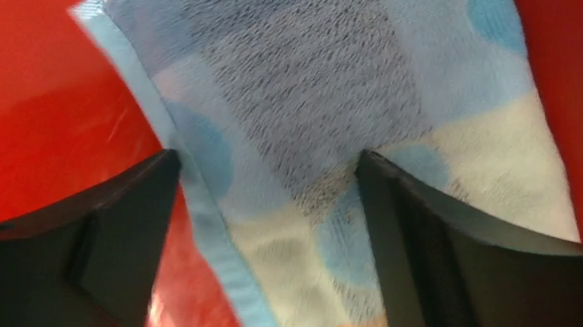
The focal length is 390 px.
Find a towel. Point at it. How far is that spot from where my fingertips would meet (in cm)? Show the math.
Where the fingertips would meet: pixel (266, 159), depth ≈ 14.9 cm
Towel: pixel (297, 21), depth ≈ 13.4 cm
Forward = object depth - fingertip depth = 13.4 - 14.9 = -1.5 cm
Right of the fingertips ≈ 1.1 cm
Down from the fingertips ≈ -4.9 cm
Distance = sqrt(forward^2 + right^2 + down^2) = sqrt((-1.5)^2 + 1.1^2 + (-4.9)^2) = 5.2 cm
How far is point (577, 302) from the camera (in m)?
0.05
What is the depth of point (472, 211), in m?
0.09
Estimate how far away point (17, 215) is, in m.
0.16
